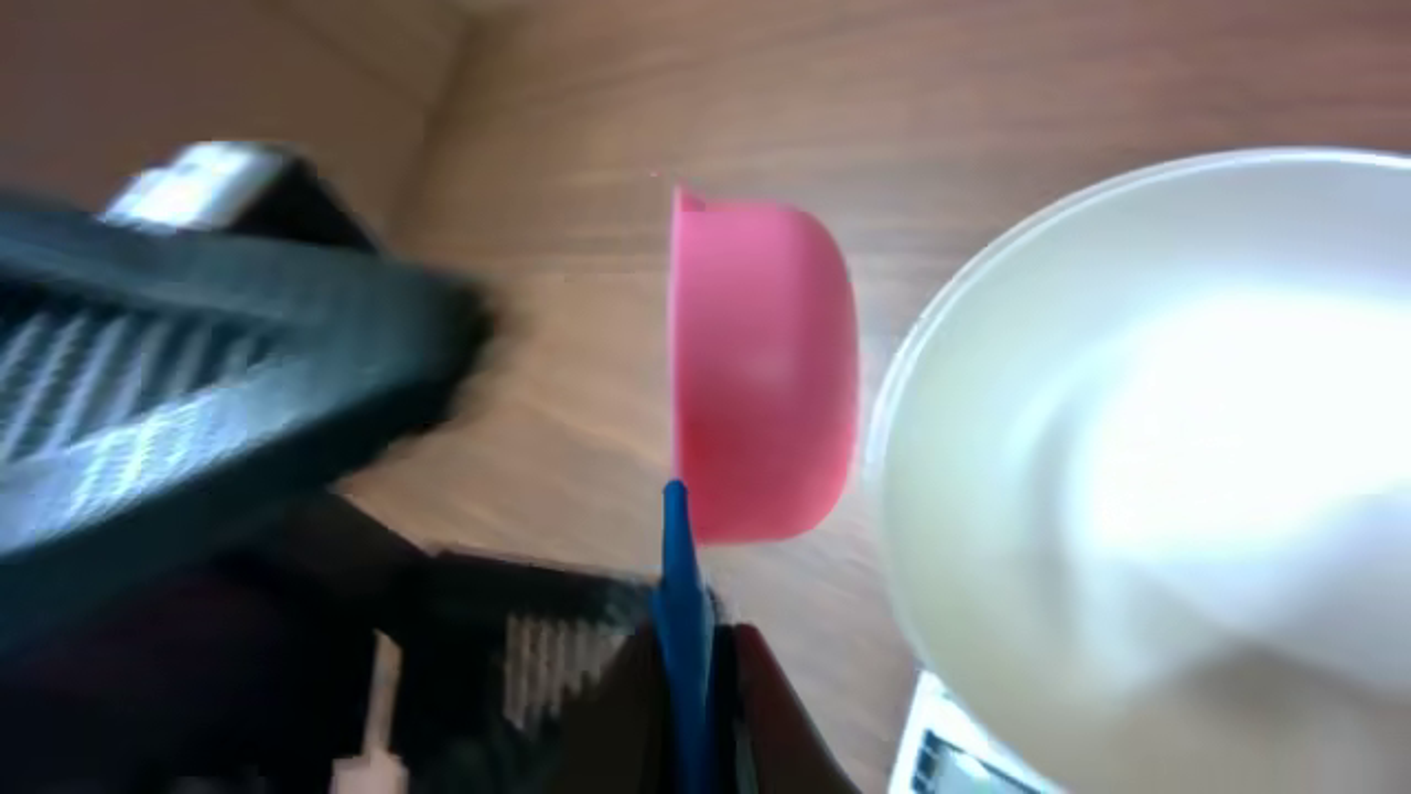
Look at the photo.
I'm curious how wide the pink scoop is.
a) 0.030 meters
b) 0.020 meters
a
please estimate depth for the white bowl
a) 0.421 meters
b) 0.745 meters
c) 0.238 meters
d) 1.317 meters
c
The length of the pink scoop is what?
a) 0.059 meters
b) 0.252 meters
c) 0.156 meters
d) 0.096 meters
a
Find the distance between the pink scoop at (761, 312) and the white bowl at (1138, 440).
a) 0.186 meters
b) 0.122 meters
a
